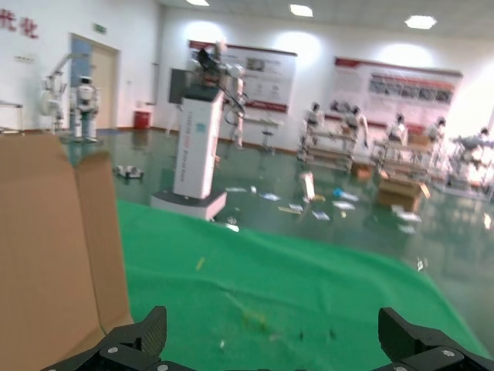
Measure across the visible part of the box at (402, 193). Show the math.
Actual span ~ 39.0 cm
Edges: (400, 205), (406, 179)
Span in pixels = sqrt((406 - 400)**2 + (205 - 179)**2) = 27 px
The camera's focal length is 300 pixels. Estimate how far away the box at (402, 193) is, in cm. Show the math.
Distance from the camera = focal length * actual span / span in pixels = 300 * 39.0 / 27 = 433.3 cm
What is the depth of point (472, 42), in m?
6.88
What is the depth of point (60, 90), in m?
6.04
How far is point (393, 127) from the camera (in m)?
7.23
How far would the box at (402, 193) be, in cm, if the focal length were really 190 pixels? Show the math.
Distance from the camera = focal length * actual span / span in pixels = 190 * 39.0 / 27 = 274.4 cm
